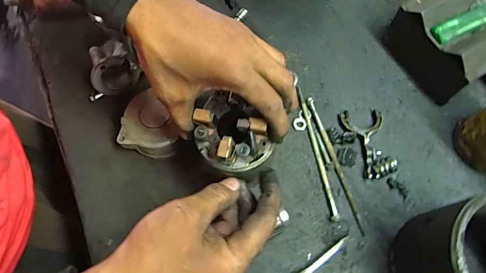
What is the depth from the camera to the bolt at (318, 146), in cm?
42.5
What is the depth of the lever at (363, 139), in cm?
42.4
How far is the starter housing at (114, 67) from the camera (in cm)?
44.6
